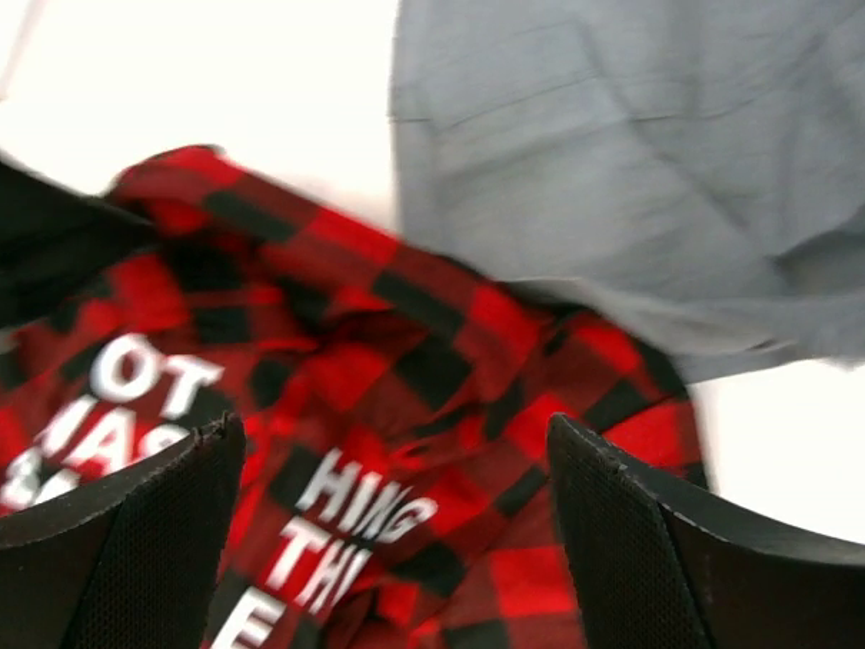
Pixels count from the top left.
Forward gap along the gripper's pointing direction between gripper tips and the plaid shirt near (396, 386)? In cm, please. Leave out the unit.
11.0
